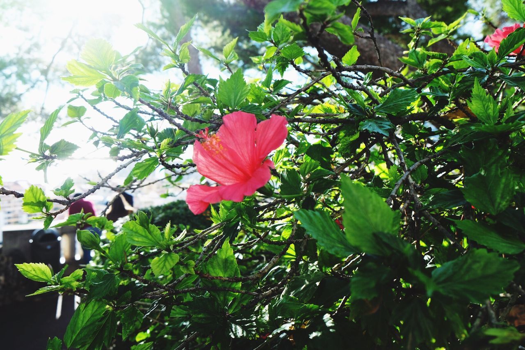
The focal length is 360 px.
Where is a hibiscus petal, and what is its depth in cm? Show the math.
Pixel: (240, 139)
Edges: (234, 112), (247, 172)
Apparent span = √((247 - 234)² + (172 - 112)²) = 61 px
Real span ≈ 6.1 cm
Depth = focal length · real span / apparent span = 360 · 6.1 / 61 = 36.0 cm
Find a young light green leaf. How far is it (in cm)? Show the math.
Pixel: (325, 232)
Edges: (300, 209), (350, 254)
Apparent span = √((350 - 300)² + (254 - 209)²) = 67 px
Real span ≈ 5.1 cm
Depth = focal length · real span / apparent span = 360 · 5.1 / 67 = 27.4 cm
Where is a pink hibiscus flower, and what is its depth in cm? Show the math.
Pixel: (235, 158)
Edges: (190, 209), (275, 115)
Apparent span = √((275 - 190)² + (209 - 115)²) = 127 px
Real span ≈ 12.6 cm
Depth = focal length · real span / apparent span = 360 · 12.6 / 127 = 35.7 cm
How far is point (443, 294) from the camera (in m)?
0.234
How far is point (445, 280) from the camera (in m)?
0.238
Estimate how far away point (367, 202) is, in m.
0.246
